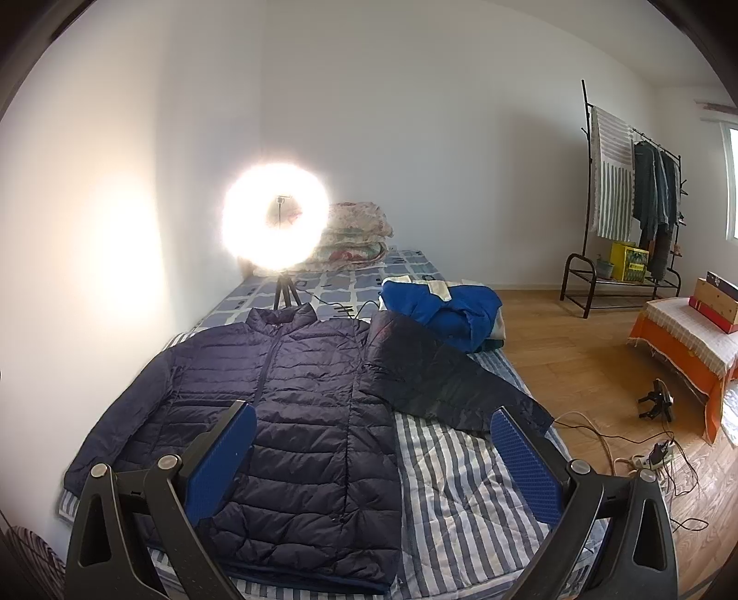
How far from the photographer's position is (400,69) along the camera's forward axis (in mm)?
1318

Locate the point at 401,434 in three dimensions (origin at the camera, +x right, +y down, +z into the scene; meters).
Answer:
(0.055, 0.213, 0.469)

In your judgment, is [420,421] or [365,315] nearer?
[420,421]

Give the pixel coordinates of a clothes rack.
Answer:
(588, 169)

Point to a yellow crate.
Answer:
[628, 260]

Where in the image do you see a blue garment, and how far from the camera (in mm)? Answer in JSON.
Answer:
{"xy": [442, 307], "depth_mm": 684}

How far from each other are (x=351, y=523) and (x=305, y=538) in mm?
63

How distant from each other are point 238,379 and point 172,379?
17.7cm

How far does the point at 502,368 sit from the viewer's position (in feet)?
2.045

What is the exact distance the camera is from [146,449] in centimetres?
36.4

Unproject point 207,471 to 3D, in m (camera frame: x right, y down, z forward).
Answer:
(-0.048, 0.047, 0.064)

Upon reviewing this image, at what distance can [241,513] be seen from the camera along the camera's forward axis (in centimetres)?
28.8

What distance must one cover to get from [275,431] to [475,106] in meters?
2.098

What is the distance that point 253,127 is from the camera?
1232 mm

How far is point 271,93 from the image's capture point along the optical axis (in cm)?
130.2

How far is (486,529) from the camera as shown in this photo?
28.2cm

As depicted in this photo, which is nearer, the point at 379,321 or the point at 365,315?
the point at 379,321

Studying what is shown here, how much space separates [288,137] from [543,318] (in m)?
1.982

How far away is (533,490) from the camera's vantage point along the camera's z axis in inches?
2.59

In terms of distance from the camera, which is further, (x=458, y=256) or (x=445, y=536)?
(x=458, y=256)
